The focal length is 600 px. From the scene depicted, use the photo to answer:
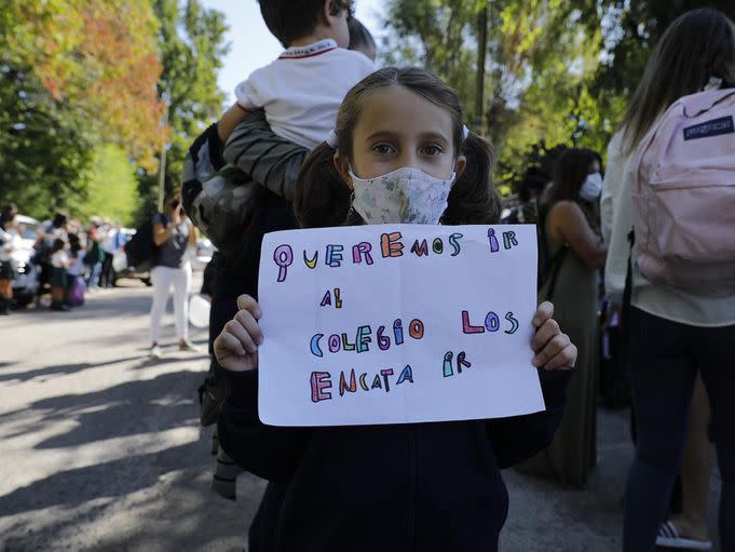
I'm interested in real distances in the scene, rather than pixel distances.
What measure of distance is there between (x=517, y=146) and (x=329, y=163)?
1923 centimetres

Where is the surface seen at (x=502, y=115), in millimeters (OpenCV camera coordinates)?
(3993, -4759, 17695)

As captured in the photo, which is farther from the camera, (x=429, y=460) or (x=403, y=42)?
(x=403, y=42)

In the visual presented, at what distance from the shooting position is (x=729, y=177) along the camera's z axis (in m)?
1.78

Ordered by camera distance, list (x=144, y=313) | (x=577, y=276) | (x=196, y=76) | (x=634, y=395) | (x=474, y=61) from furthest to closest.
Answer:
(x=196, y=76) > (x=474, y=61) > (x=144, y=313) > (x=577, y=276) > (x=634, y=395)

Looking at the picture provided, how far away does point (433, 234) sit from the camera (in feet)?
3.82

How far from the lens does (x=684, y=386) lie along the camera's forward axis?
6.55ft

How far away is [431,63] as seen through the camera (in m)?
18.4

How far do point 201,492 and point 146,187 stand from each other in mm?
40055

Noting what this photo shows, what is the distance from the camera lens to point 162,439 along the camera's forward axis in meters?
4.05

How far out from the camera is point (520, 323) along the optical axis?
116 centimetres

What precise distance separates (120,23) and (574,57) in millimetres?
10244

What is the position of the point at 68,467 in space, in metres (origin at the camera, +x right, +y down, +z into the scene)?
(-1.73, 1.10, 3.51)

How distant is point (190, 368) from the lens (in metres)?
6.14

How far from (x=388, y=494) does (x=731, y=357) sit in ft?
4.33

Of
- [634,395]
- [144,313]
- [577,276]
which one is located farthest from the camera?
[144,313]

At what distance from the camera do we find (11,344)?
7.21 meters

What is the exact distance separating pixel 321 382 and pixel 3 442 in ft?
11.9

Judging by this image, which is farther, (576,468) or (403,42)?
(403,42)

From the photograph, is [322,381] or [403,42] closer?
[322,381]

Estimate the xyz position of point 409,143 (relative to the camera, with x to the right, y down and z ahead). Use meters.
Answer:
(0.09, -0.28, 1.26)

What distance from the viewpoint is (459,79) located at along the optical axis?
1800 centimetres

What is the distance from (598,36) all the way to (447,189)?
317 inches
